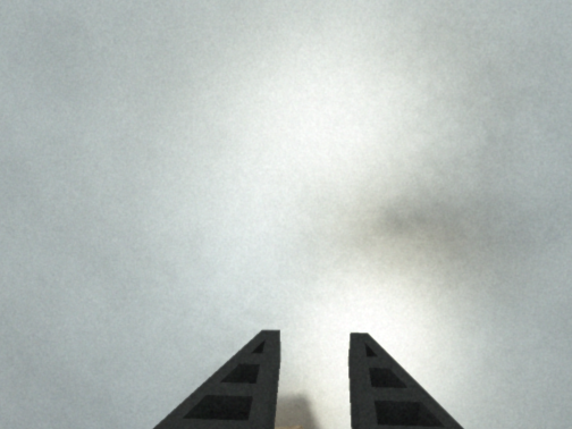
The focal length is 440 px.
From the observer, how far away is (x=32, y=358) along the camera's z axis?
216 mm

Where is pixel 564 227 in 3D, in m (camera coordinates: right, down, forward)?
(0.085, 0.004, 0.128)

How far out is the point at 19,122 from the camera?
7.11 inches

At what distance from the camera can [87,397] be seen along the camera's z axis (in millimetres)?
212

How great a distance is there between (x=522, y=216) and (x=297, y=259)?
0.076 m

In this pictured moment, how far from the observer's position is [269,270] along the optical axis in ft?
0.537

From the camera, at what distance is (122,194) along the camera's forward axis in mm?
175

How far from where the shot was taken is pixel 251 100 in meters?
0.149

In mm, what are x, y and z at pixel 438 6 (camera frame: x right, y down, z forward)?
(44, -60, 124)

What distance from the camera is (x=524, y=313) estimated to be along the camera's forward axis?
0.139 m

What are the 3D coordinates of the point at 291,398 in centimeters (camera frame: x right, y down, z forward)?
(0.2, 7.5, 17.6)

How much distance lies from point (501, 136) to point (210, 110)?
0.312 feet

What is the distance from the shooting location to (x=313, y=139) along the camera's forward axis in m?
0.145

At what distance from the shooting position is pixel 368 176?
0.143 m
